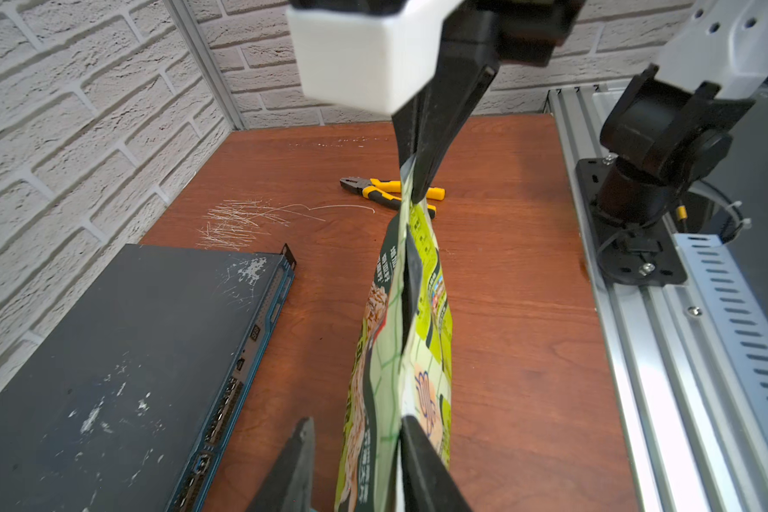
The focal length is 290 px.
claw tip to the dark network box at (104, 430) distance: 34 cm
